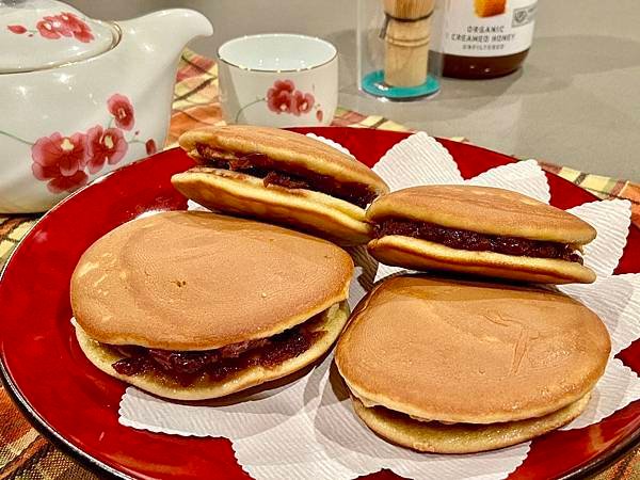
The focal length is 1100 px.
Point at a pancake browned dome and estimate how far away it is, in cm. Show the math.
Position in the image: (207, 303)
Edges: (73, 307), (346, 297)
Span in the image = sqrt((346 - 73)**2 + (307 - 297)**2) = 273 px
Physical span ~ 10.3 cm
Depth = focal length * physical span / span in the image = 1100 * 10.3 / 273 = 41.5 cm
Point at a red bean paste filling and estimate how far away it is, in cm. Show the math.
Position in the image: (219, 356)
Edges: (114, 369), (323, 333)
Span in the image = sqrt((323 - 114)**2 + (369 - 333)**2) = 212 px
Physical span ~ 7.9 cm
Depth = focal length * physical span / span in the image = 1100 * 7.9 / 212 = 41.0 cm
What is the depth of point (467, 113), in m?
0.693
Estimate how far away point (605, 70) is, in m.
0.769
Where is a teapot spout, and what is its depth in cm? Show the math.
Position in the image: (165, 30)
Edges: (123, 35), (211, 26)
Span in the image = sqrt((211 - 123)**2 + (35 - 26)**2) = 88 px
Physical span ~ 4.4 cm
Depth = focal length * physical span / span in the image = 1100 * 4.4 / 88 = 55.0 cm
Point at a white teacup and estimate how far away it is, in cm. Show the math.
Position in the image: (278, 80)
Edges: (219, 77), (337, 83)
Span in the image = sqrt((337 - 219)**2 + (83 - 77)**2) = 118 px
Physical span ~ 6.3 cm
Depth = focal length * physical span / span in the image = 1100 * 6.3 / 118 = 58.7 cm
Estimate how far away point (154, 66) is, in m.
0.541
